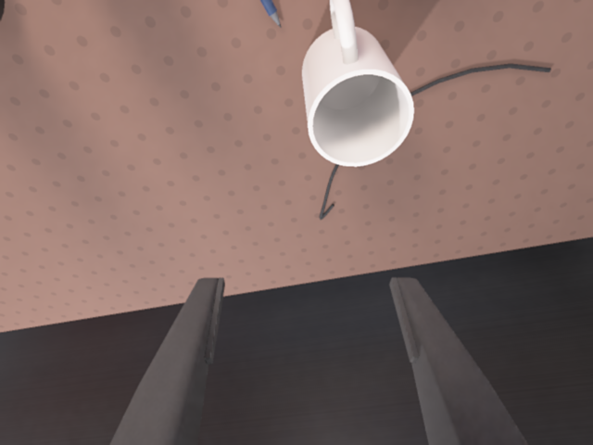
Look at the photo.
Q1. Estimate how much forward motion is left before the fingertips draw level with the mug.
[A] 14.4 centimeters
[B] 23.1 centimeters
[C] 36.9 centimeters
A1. B

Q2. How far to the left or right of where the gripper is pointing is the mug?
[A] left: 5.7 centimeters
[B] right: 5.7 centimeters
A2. B

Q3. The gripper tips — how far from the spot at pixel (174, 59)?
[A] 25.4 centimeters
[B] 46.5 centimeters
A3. A

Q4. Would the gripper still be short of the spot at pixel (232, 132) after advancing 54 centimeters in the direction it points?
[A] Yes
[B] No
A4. B

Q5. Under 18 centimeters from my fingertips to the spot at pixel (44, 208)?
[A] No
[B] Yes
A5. A

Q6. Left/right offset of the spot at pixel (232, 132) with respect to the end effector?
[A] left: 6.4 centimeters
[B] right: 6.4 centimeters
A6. A

